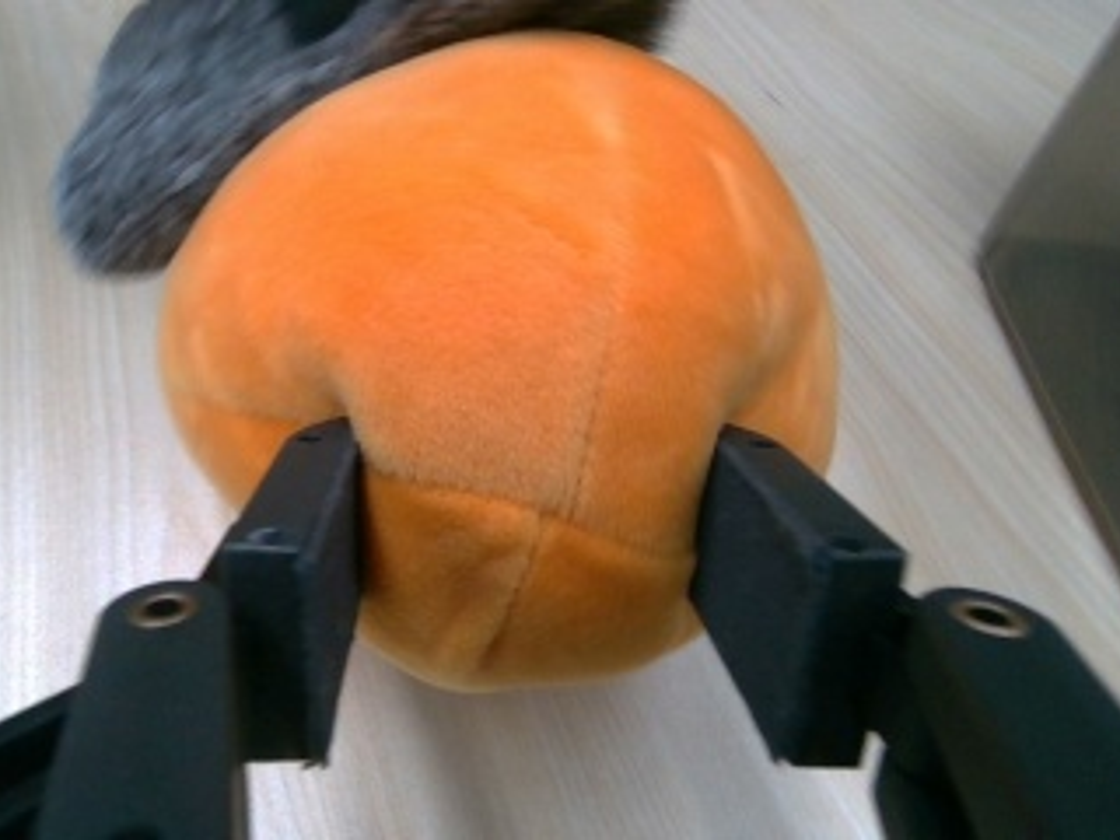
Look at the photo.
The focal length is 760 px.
Prompt: Before I do anything, I need to know how wide the orange plush ball is. In inches, please. No need to be exact.
Response: About 3 inches

Prompt: Need depth of the orange plush ball from the camera. In inches, please. No need to be exact.
Response: About 3 inches

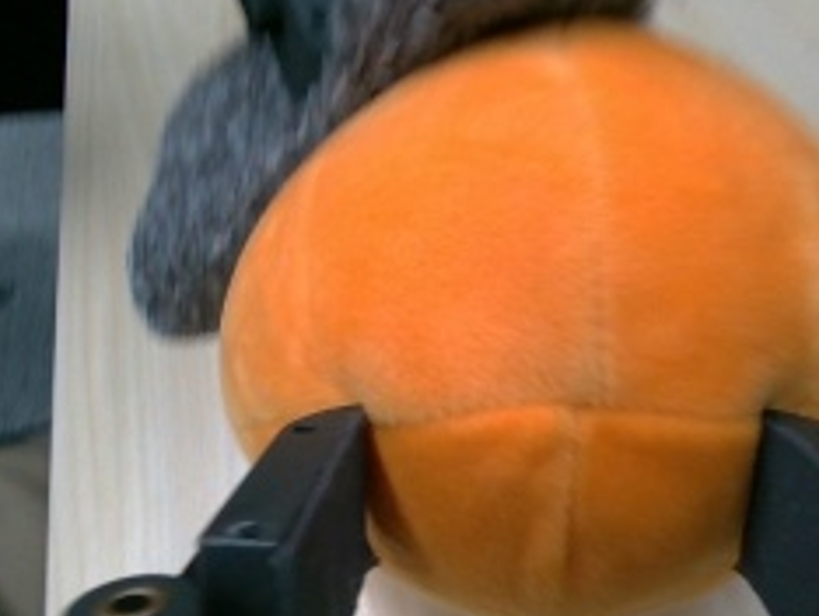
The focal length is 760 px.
Prompt: Need depth of the orange plush ball from the camera. In inches, please. No need to be exact.
Response: About 4 inches

